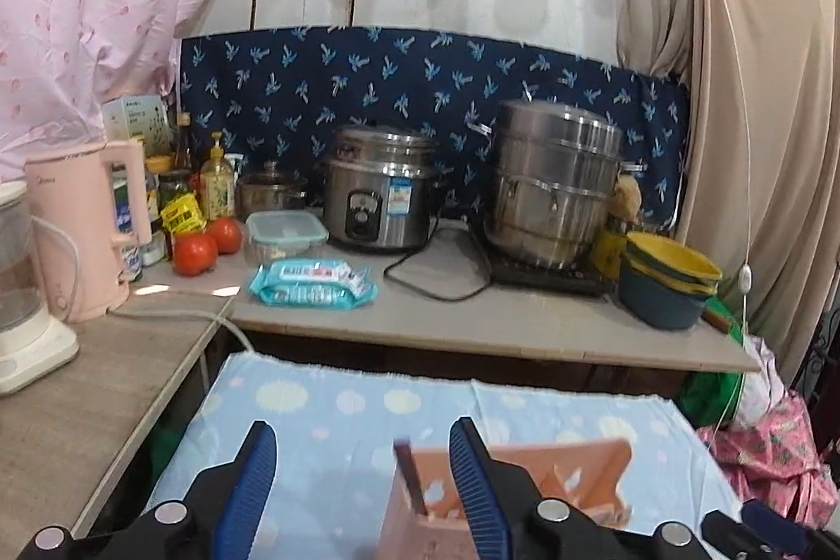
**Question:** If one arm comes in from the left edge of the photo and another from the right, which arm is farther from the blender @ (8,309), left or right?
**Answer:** right

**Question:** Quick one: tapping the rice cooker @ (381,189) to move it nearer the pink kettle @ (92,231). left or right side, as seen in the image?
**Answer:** right

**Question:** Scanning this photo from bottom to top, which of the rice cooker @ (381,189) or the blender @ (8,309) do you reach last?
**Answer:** the rice cooker

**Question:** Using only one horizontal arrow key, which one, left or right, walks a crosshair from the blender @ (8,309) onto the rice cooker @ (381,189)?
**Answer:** right

